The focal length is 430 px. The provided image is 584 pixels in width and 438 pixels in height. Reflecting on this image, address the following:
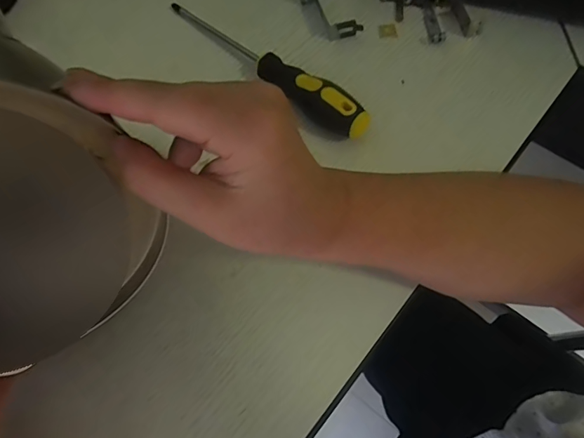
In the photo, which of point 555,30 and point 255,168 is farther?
point 555,30

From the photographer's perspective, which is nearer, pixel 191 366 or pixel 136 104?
pixel 136 104

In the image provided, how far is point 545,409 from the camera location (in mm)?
402

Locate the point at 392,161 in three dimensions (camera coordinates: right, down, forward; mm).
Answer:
(77, -44, 322)

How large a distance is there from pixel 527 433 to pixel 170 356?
13.58 inches

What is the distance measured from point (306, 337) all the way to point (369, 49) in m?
0.24

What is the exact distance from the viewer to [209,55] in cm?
38.4

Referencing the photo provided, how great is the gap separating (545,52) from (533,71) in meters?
0.02

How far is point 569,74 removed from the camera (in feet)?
1.05

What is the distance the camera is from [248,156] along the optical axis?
170 mm

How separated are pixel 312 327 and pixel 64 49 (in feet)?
1.10

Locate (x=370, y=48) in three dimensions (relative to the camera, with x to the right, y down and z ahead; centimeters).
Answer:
(6.8, -14.7, 36.0)

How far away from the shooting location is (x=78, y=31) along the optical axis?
0.42 meters

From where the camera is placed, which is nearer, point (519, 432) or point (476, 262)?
point (476, 262)

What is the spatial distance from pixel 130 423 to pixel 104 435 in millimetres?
16

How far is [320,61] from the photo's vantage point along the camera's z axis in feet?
1.20

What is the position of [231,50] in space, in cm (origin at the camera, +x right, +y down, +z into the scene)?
(-5.1, -14.6, 37.7)

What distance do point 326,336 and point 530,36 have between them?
296mm

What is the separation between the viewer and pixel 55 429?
10.93 inches

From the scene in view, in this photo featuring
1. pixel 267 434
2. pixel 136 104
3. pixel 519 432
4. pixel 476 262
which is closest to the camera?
pixel 136 104

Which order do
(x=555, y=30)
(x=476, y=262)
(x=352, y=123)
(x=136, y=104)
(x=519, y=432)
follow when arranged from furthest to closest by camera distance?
(x=519, y=432), (x=555, y=30), (x=352, y=123), (x=476, y=262), (x=136, y=104)

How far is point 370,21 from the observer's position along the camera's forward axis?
372 mm

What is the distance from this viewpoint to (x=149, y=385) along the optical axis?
28.0cm
